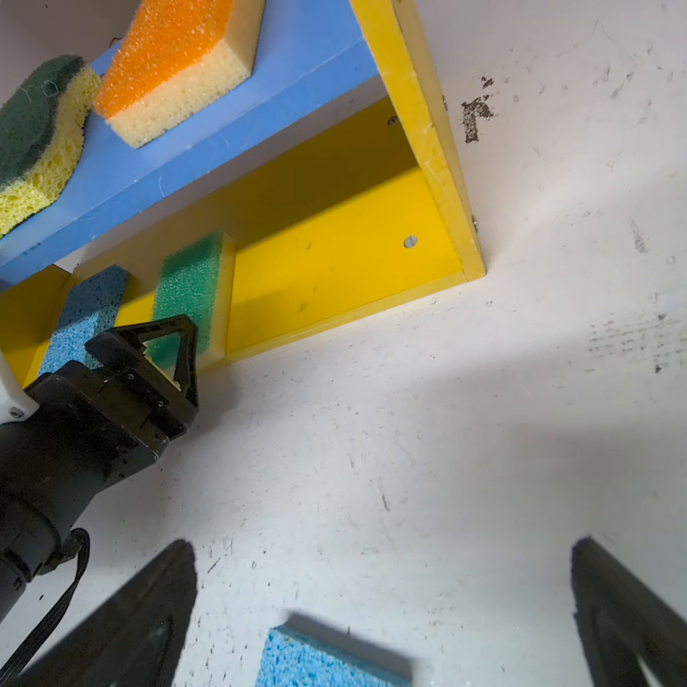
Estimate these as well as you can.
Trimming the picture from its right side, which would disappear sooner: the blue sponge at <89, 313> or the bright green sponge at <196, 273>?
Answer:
the bright green sponge
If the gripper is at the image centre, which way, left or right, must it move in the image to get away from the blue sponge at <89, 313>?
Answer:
right
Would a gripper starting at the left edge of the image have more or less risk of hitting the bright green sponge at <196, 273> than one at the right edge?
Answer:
more
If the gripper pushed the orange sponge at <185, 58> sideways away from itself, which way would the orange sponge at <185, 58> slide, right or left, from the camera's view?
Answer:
left
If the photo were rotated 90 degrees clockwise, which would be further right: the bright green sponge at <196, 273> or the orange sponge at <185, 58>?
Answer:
the orange sponge
